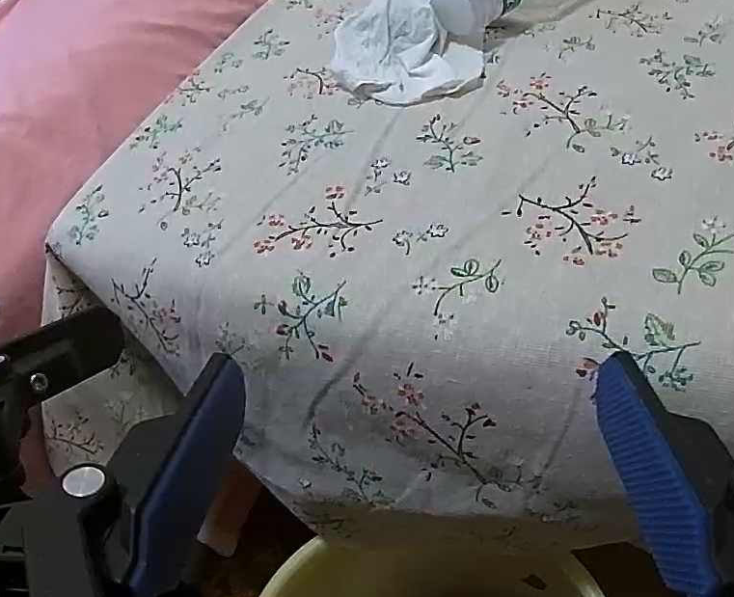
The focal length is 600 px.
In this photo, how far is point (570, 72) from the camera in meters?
0.31

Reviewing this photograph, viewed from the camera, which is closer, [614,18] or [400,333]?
[400,333]

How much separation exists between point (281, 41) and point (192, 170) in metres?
0.16

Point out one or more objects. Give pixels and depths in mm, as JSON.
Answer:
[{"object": "crumpled white tissue", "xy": [396, 47], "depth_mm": 350}, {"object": "floral-cloth table", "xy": [566, 197], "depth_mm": 246}, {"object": "pink cover", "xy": [35, 47], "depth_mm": 476}]

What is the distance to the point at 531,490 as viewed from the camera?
22.7 centimetres

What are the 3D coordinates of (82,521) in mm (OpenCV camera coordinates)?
(-40, 33, 73)

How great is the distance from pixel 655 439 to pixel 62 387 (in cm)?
14.1

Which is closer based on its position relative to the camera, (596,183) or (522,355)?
(522,355)

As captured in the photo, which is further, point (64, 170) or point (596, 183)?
point (64, 170)

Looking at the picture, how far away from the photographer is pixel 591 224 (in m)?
0.23

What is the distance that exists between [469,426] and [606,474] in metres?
0.06

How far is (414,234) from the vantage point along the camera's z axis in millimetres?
255

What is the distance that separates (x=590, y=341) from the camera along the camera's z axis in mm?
195

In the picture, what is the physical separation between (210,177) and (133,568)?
11.16 inches

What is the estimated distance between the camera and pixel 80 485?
7.8 cm

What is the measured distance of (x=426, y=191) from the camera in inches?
10.73

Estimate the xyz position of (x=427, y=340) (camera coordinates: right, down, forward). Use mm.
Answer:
(22, 16, 220)

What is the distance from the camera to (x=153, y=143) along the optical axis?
37.1 cm
